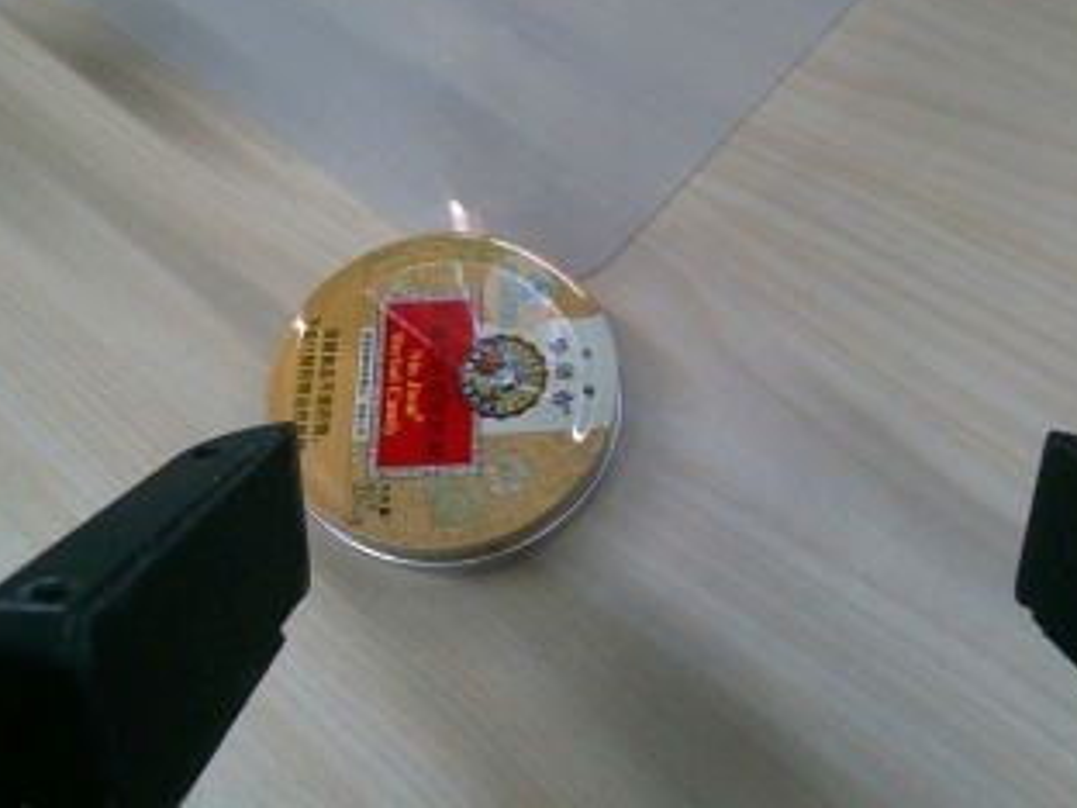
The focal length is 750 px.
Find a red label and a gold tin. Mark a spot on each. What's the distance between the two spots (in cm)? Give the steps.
Red label: pixel (426, 419), depth ~ 14.6 cm
Gold tin: pixel (447, 353), depth ~ 15.2 cm
Offset across the image ~ 1.3 cm
Depth offset = 15.2 - 14.6 = 0.6 cm
Straight-line distance = sqrt(offset across the image**2 + depth offset**2) = sqrt(1.3**2 + 0.6**2) = 1.4 cm
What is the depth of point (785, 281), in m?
0.188
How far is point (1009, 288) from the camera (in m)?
0.189
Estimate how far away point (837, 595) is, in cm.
15.5
